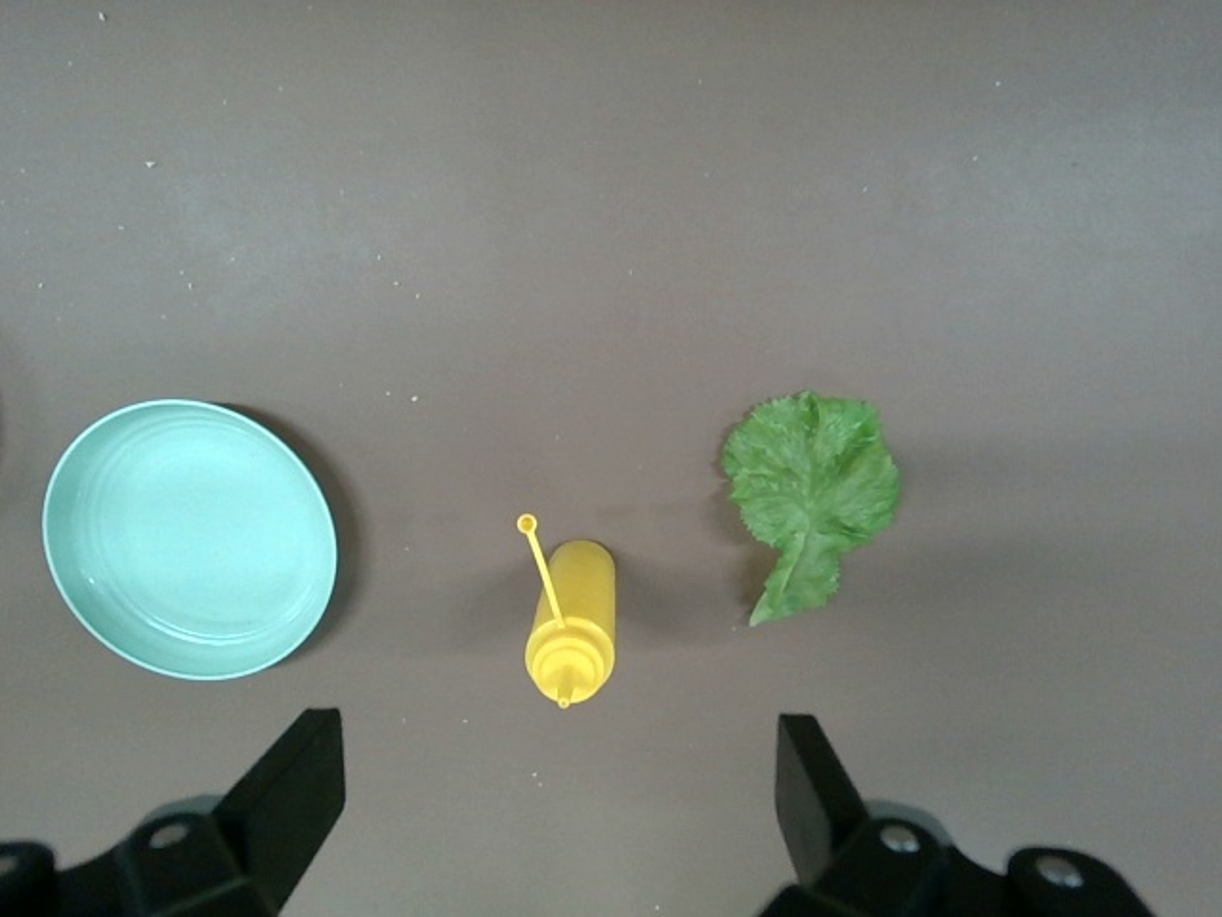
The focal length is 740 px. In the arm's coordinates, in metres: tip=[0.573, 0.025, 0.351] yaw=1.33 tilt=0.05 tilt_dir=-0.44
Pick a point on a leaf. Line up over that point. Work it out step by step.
Leaf: pixel (808, 463)
Where the gripper would land: (600, 464)
Offset right in the picture: about 0.142 m
Offset up in the picture: about 0.002 m
Picture right, in the arm's axes = (cos(yaw), sin(yaw)) = (cos(1.33), sin(1.33)) = (0.238, 0.971)
Picture up, in the arm's axes = (-sin(yaw), cos(yaw)) = (-0.971, 0.238)
Move = offset right * picture right + offset up * picture up = 0.142 * (0.238, 0.971) + 0.002 * (-0.971, 0.238) = (0.032, 0.138) m
Target = tip + move = (0.573, 0.025) + (0.032, 0.138) = (0.605, 0.163) m
Distance to move = sqrt(0.032^2 + 0.138^2) = 0.142 m
Lined up already (within 0.02 m)? 0.142 >= 0.02, so no
